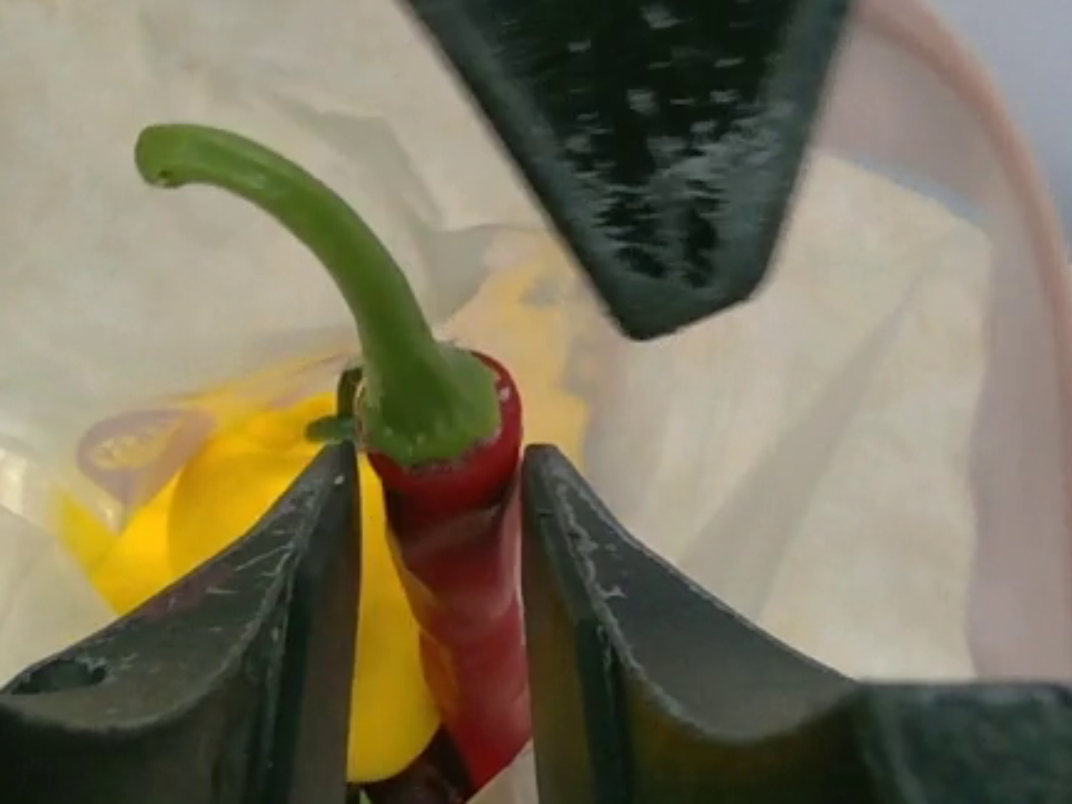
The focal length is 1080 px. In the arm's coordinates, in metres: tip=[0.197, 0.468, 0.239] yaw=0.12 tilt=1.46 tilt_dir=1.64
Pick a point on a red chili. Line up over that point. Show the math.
Red chili: at (437, 403)
Going straight down, the gripper lands at: (443, 472)
Offset right in the picture ≈ -0.010 m
Offset up in the picture ≈ -0.001 m
Picture right, in the arm's axes = (cos(yaw), sin(yaw)) = (cos(0.12), sin(0.12)) = (0.993, 0.120)
Picture up, in the arm's axes = (-sin(yaw), cos(yaw)) = (-0.120, 0.993)
Move = offset right * picture right + offset up * picture up = -0.010 * (0.993, 0.120) + (-0.001) * (-0.120, 0.993) = (-0.010, -0.002) m
Goal = tip + move = (0.197, 0.468) + (-0.010, -0.002) = (0.187, 0.466) m
Distance to move = sqrt((-0.010)^2 + (-0.002)^2) = 0.010 m
Lined up before the move (within 0.02 m)? 0.010 < 0.02, so yes
